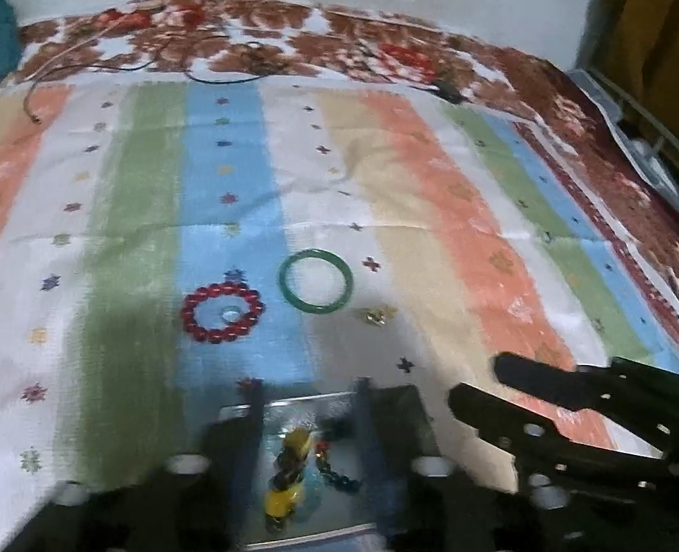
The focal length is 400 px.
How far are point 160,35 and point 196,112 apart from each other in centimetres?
36.1

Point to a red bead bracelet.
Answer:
(221, 308)

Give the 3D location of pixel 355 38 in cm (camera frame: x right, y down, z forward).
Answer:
(4.8, -57.3, 83.2)

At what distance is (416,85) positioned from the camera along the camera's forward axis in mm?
811

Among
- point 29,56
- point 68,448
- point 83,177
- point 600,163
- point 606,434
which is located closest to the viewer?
point 68,448

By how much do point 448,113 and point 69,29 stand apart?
883 mm

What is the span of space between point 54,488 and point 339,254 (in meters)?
0.349

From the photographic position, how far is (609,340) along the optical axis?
1.489 ft

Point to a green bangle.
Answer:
(316,281)

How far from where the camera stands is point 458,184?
583 mm

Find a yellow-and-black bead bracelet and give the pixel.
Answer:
(288, 477)

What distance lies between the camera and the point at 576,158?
858mm

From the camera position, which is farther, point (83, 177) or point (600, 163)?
point (600, 163)

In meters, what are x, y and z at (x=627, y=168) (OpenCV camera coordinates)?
(0.848, -0.323, 0.902)

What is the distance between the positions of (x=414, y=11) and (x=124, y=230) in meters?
0.992

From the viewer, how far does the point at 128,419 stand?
256 millimetres

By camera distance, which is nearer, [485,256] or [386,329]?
[386,329]

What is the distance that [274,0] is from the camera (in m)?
0.805

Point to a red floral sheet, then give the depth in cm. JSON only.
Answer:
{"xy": [367, 40], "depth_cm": 84.0}

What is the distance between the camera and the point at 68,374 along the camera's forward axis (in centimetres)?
26.1

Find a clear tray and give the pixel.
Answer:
(303, 406)

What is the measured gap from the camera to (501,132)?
0.784m
